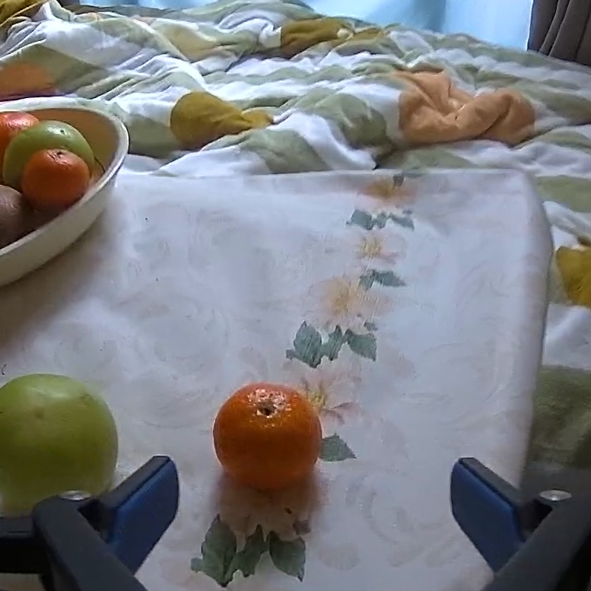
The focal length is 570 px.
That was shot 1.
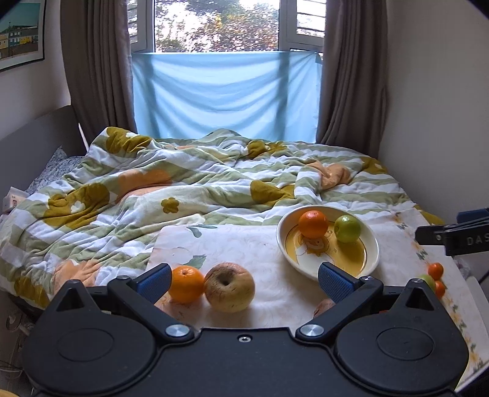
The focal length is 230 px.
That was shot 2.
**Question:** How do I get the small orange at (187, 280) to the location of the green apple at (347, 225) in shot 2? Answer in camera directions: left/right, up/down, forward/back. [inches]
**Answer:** 10.3 inches right, then 2.7 inches up, then 3.3 inches forward

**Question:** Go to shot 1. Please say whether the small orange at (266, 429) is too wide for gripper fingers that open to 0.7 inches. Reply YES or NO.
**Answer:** YES

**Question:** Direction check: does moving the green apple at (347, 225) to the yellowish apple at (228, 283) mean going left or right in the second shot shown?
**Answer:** left

